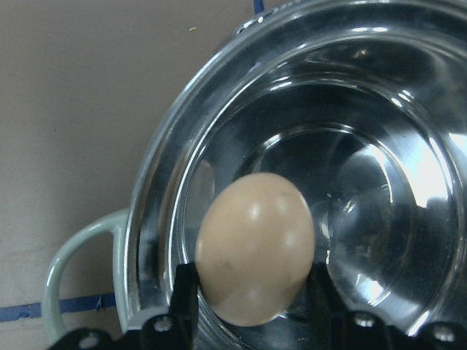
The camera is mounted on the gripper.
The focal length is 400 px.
Looking at the image, is the pot at pixel (423, 94) situated on the gripper's left or right?
[A] left
[B] right
B
from the fingertips, is the egg at pixel (255, 249) under 0.05 m away
[A] Yes
[B] No
A
Along the line the hand is pointing, how far ahead of the fingertips does the pot at pixel (423, 94) lie?
[A] 0.29 m
[B] 0.09 m
[C] 0.16 m
[D] 0.52 m
B
What vertical offset, in the gripper frame, lies between the pot at pixel (423, 94) and the gripper's approach axis?
[A] down: 0.08 m
[B] up: 0.08 m
B
